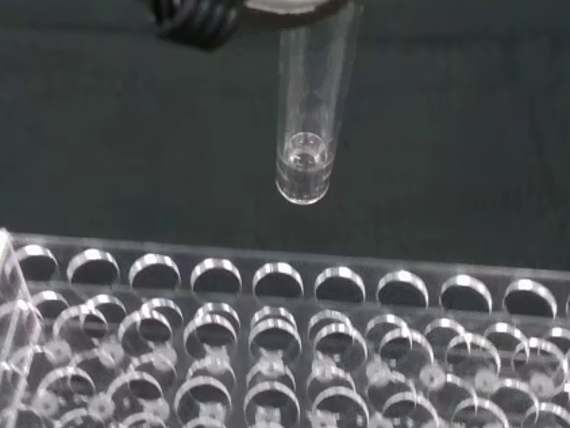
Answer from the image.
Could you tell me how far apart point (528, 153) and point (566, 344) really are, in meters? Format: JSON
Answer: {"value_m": 0.126}
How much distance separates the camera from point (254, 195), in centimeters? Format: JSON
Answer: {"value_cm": 43.8}
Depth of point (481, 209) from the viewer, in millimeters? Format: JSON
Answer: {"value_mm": 439}
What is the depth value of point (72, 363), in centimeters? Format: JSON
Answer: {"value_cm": 36.5}
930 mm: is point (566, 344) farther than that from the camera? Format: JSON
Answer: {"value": false}
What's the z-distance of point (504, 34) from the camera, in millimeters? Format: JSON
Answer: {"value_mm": 523}
